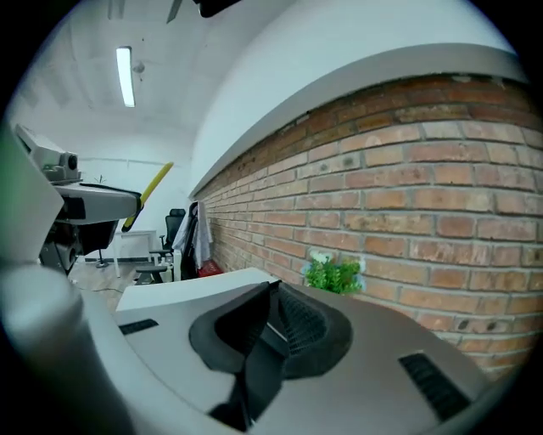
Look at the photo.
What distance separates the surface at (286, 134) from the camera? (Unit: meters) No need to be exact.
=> Approximately 0.55 meters
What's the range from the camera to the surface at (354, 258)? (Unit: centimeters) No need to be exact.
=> Approximately 33 centimeters
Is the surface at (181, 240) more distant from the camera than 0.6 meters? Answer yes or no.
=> Yes
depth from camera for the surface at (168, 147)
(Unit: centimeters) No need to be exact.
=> Approximately 243 centimeters
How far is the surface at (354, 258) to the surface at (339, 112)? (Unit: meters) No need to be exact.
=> Approximately 0.49 meters
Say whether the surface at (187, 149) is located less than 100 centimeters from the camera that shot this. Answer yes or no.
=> No
